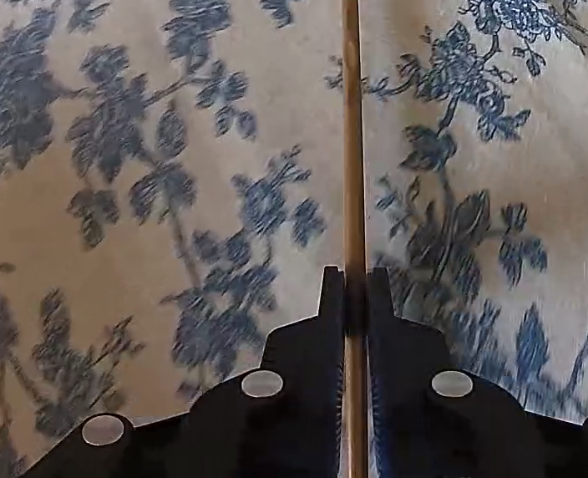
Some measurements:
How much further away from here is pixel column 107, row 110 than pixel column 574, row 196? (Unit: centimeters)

2 centimeters

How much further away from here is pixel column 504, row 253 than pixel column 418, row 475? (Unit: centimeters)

7 centimeters

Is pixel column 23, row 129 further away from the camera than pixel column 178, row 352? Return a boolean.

true

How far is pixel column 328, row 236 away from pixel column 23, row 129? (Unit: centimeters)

11 centimeters

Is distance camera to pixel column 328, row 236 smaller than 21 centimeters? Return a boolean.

true

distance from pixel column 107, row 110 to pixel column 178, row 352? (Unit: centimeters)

8 centimeters

